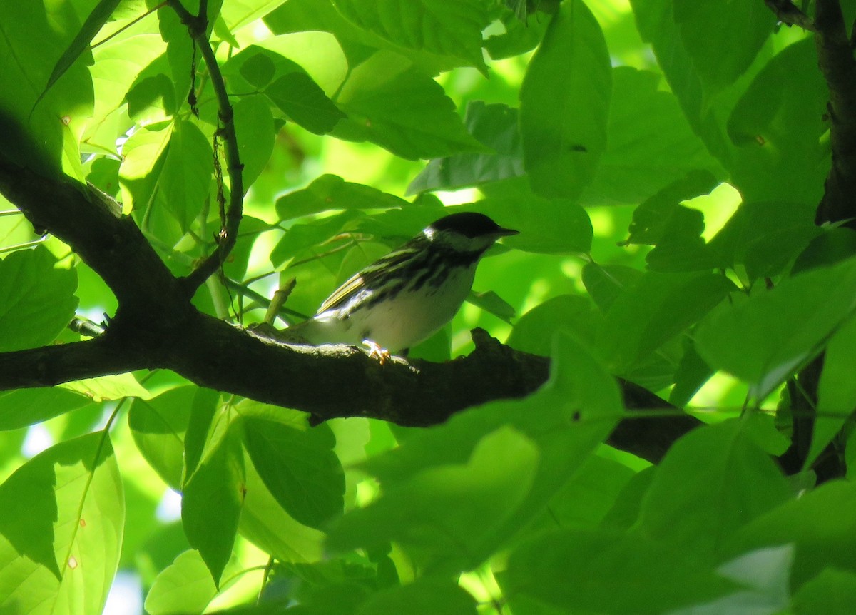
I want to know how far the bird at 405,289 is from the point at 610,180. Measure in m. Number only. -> 0.134
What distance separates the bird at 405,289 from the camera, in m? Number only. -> 0.489
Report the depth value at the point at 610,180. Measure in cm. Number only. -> 37.2
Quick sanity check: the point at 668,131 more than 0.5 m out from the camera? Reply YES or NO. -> NO
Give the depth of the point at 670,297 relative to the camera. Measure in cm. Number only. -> 28.8
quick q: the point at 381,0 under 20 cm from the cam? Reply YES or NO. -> NO
